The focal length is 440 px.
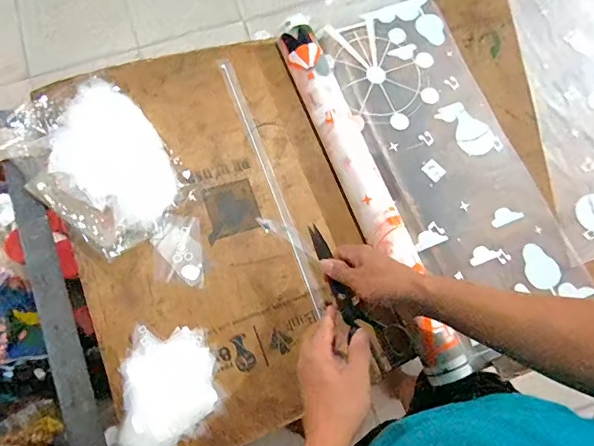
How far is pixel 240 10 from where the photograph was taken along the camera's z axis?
67.81 inches

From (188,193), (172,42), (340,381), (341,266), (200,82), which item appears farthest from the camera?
(172,42)

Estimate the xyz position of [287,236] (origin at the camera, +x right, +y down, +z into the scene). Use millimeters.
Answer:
(-16, 20, 660)

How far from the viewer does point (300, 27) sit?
712 mm

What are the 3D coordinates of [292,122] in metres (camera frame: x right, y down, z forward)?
(-0.008, -0.166, 0.723)

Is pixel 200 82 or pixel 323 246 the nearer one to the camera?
pixel 323 246

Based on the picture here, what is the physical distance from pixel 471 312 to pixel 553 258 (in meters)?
0.30

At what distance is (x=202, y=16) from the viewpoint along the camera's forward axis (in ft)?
5.60

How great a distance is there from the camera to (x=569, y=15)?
783 millimetres

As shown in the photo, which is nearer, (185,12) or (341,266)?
(341,266)

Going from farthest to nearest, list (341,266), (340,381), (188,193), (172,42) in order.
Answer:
(172,42)
(188,193)
(341,266)
(340,381)

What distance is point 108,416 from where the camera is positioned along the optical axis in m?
0.53

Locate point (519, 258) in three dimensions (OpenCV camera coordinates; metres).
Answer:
(0.329, 0.052, 0.667)

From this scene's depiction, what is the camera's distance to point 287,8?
1747 millimetres

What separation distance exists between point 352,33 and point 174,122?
1.115ft

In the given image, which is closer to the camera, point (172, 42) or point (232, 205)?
point (232, 205)

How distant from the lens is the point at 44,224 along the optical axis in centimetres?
57.2

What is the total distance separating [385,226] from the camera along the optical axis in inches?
25.28

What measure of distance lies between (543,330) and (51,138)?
636 millimetres

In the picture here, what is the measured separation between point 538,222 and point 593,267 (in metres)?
0.10

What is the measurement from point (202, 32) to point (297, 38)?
1.14 metres

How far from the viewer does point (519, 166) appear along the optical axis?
70.1cm

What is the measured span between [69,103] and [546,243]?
2.409 feet
